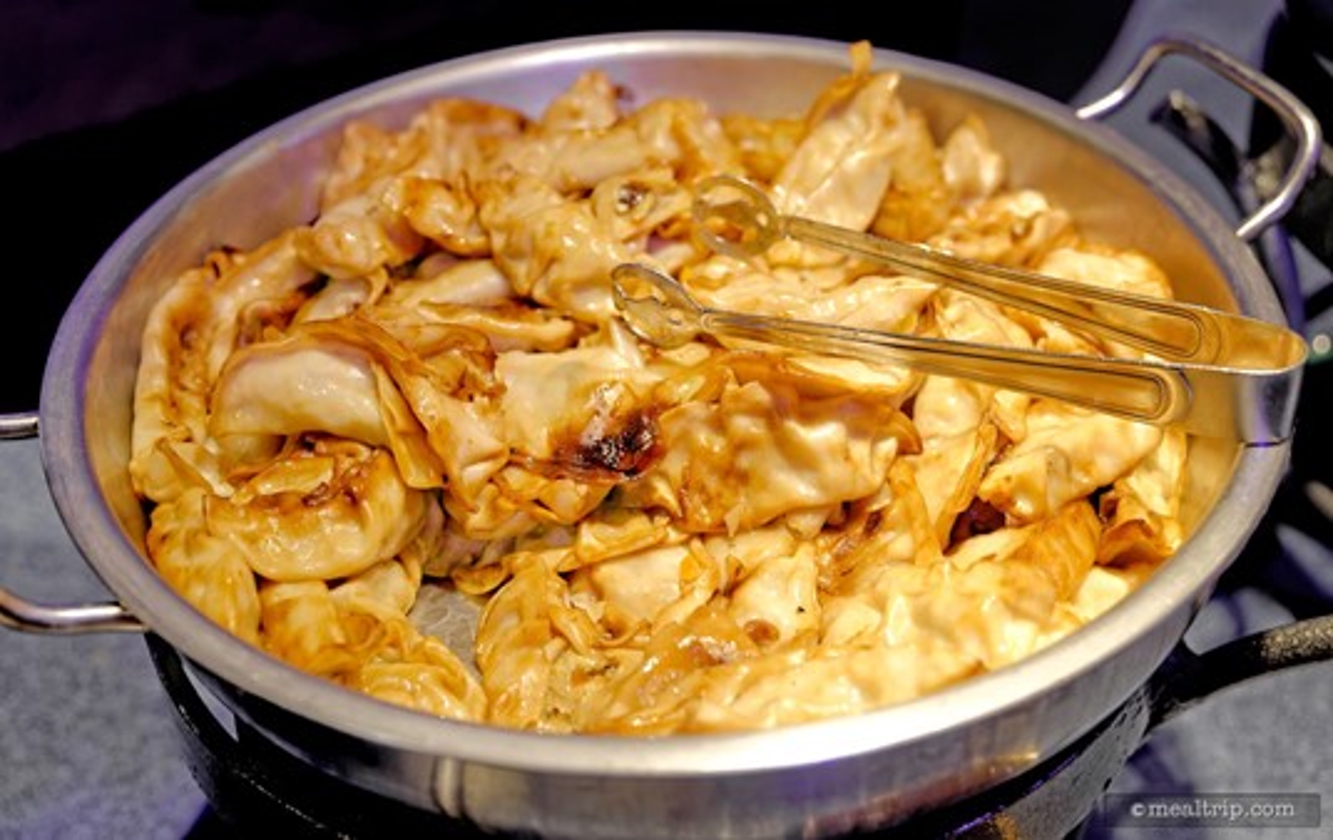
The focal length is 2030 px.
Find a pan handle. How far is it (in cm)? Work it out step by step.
Position in the image: (1249, 85)
Endpoints: (1142, 53), (1314, 172)
Size in the image = √((1314 − 1142)² + (172 − 53)²) = 209 px
Real size ≈ 7.4 cm
Depth = focal length × real size ÷ size in the image = 2030 × 7.4 ÷ 209 = 71.9 cm
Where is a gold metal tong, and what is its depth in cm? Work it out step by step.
Position in the image: (1145, 391)
Endpoints: (618, 267), (1299, 391)
Size in the image = √((1299 − 618)² + (391 − 267)²) = 692 px
Real size ≈ 21.3 cm
Depth = focal length × real size ÷ size in the image = 2030 × 21.3 ÷ 692 = 62.5 cm
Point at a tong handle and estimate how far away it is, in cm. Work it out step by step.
Position in the image: (991, 364)
Endpoints: (618, 299), (1294, 418)
Size in the image = √((1294 − 618)² + (418 − 299)²) = 686 px
Real size ≈ 20.9 cm
Depth = focal length × real size ÷ size in the image = 2030 × 20.9 ÷ 686 = 61.8 cm
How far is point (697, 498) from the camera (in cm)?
65.5
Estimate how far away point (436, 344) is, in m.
0.665
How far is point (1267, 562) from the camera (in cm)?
88.5
